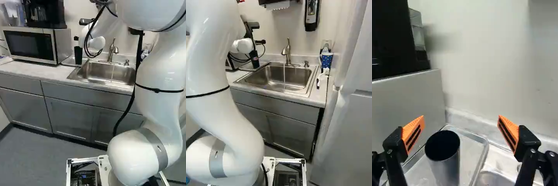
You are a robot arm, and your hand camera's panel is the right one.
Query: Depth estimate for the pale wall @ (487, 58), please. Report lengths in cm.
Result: 35.7 centimetres
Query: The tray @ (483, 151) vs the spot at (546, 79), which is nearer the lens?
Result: the spot at (546, 79)
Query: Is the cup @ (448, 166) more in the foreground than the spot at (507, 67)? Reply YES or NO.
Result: YES
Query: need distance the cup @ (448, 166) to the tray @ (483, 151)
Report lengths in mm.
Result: 218 millimetres
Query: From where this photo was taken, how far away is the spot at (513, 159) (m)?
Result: 0.354 metres
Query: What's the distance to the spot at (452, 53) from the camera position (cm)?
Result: 41.7 centimetres
